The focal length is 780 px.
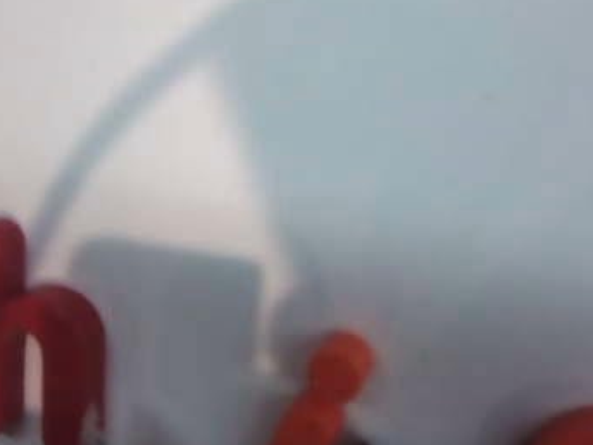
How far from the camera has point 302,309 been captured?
0.100 metres

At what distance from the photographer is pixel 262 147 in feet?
0.317

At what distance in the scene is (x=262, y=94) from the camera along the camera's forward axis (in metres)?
0.095

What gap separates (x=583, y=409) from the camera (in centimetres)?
9.1

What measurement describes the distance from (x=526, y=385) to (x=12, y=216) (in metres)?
0.071

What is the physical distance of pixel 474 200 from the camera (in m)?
0.090

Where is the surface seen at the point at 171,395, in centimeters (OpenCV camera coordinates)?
(-1.7, 2.3, 10.9)

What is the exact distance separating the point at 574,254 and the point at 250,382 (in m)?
0.044

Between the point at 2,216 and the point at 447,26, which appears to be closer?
the point at 447,26

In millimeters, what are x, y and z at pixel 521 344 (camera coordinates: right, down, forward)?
(26, 14, 93)

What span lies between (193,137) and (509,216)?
40mm

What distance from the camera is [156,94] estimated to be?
0.325ft

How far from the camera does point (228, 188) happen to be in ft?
0.326

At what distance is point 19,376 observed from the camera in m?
0.116

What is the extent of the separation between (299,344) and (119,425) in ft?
0.100

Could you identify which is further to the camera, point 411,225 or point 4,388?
point 4,388

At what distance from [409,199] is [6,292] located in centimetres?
5.8

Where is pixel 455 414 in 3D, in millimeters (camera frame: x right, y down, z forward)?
(19, 23, 98)

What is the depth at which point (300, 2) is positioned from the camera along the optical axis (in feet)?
0.297

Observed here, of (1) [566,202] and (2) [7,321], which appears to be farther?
(2) [7,321]

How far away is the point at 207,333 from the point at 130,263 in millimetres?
14
